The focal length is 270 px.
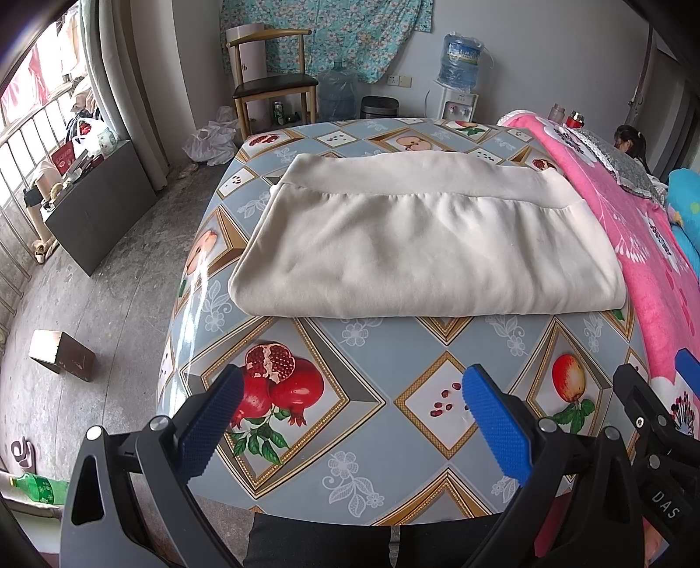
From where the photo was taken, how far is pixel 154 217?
39.81 inches

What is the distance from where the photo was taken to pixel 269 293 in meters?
0.220

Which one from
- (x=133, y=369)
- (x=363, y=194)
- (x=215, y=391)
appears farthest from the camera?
(x=133, y=369)

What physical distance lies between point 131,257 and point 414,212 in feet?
3.895

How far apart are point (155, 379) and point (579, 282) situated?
99.2 cm

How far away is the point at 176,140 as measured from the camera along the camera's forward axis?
1.146 m

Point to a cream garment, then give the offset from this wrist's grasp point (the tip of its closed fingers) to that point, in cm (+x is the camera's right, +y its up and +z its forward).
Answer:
[420, 245], offset (6.9, 8.3, 12.4)

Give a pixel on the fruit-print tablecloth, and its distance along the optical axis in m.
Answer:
[359,420], 0.189 m

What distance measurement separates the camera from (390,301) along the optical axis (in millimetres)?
218

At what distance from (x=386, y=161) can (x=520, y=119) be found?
639mm

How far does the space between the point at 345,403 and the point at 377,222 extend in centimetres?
17.7

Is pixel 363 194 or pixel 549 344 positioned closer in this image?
pixel 549 344

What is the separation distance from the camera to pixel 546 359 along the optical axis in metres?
0.215

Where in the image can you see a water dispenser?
(457, 74)

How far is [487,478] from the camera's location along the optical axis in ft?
0.520

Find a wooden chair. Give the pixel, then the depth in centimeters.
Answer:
[271,83], 96.9 centimeters

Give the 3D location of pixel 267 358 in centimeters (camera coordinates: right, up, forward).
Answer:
(-7.1, -5.4, 21.7)

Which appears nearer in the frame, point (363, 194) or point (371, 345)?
point (371, 345)

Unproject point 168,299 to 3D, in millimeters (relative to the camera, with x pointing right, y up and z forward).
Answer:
(-635, -19, 785)

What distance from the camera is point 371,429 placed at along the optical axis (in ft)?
0.607

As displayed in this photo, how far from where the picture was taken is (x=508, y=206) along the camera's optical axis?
275 mm

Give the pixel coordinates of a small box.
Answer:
[61, 354]
